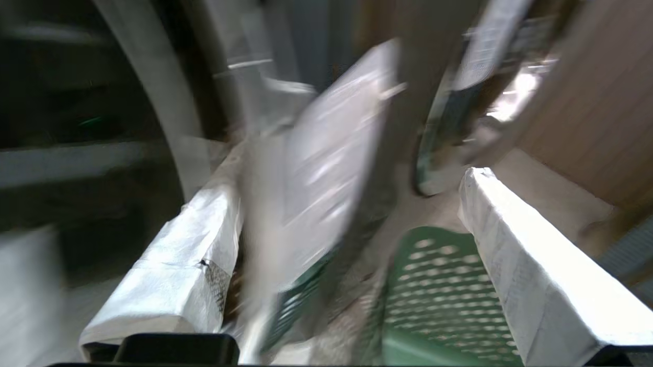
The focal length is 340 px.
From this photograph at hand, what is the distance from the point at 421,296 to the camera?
23.19 inches

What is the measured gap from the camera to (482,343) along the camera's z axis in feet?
2.035

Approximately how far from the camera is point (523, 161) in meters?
1.295

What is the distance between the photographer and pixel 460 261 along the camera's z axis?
1.717 ft

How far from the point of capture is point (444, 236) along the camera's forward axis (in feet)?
1.656

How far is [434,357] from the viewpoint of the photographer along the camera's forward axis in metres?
0.661

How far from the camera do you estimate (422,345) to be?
659 mm

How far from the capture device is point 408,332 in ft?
2.129

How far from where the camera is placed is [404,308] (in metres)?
0.612
